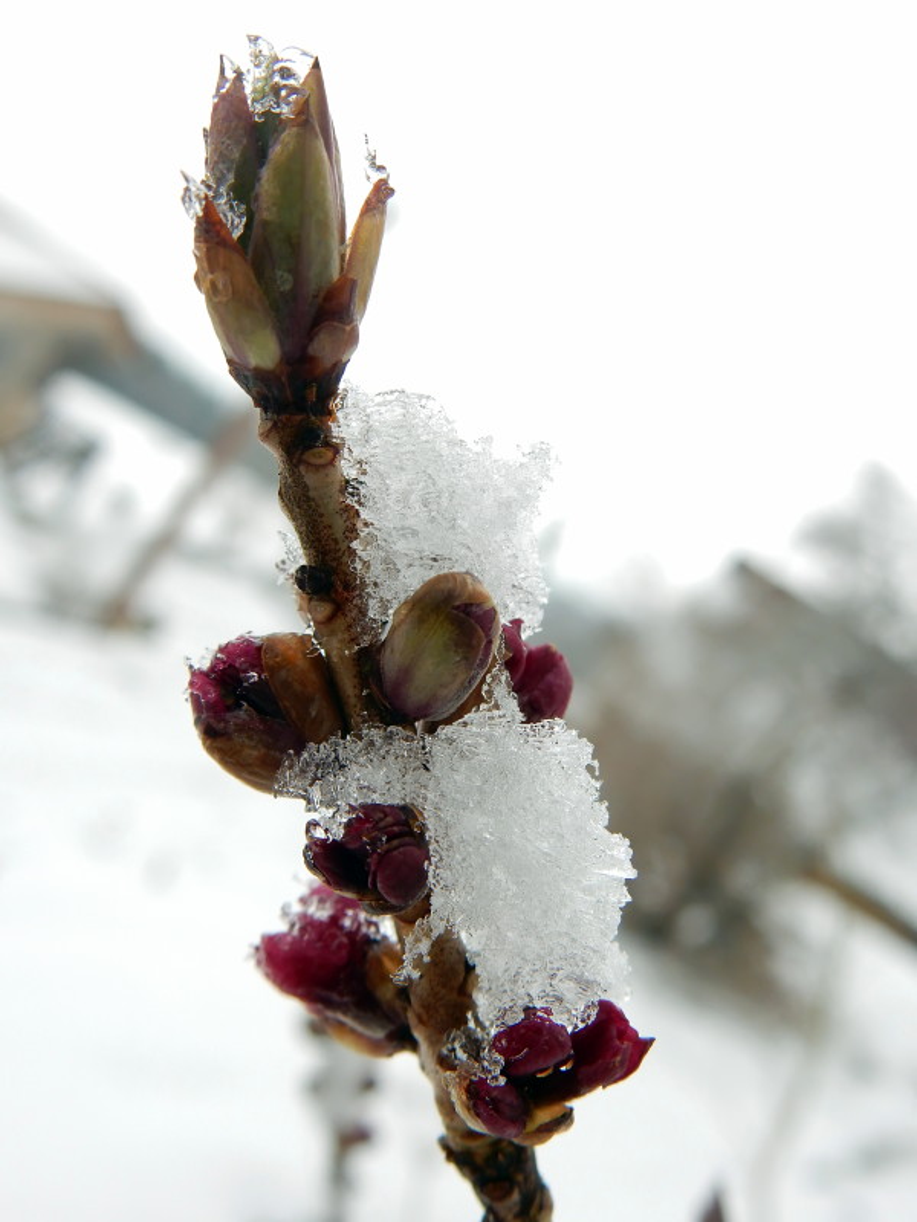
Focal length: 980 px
Depth of the green bud located at (295, 232) from the viewer?
4.0 cm
What distance is the magenta bud located at (263, 704) from the camera at?
5.0 cm
